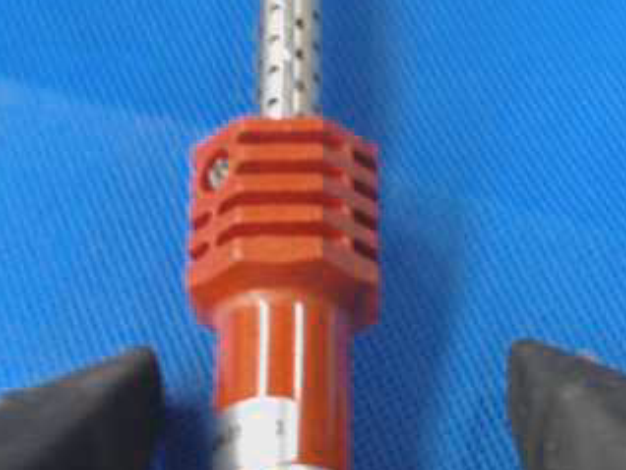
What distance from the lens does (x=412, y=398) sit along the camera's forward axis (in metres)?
0.141

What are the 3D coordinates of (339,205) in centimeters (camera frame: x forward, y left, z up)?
(14.5, -0.3, 0.3)

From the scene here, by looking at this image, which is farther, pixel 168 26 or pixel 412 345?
pixel 168 26

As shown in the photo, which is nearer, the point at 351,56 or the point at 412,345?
the point at 412,345

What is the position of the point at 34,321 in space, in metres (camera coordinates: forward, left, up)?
(0.148, 0.032, -0.010)

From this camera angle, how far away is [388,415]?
14.0cm

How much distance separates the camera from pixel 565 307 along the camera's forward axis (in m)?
0.148

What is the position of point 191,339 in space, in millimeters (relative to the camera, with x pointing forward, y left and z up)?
(153, 14, -12)

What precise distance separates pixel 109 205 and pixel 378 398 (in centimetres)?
4.1

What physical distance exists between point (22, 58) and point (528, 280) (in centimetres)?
7.1

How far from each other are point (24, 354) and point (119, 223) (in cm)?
1.9

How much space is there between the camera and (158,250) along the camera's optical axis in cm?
15.2

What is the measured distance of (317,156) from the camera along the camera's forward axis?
0.479ft

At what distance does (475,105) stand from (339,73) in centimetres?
1.8

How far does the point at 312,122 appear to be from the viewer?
0.491 feet

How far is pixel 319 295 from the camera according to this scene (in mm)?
143

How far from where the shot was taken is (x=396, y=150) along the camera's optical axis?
158 millimetres

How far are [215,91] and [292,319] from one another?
0.121ft

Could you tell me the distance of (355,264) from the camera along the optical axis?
142 millimetres

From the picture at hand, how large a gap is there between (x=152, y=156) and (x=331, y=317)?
0.108ft
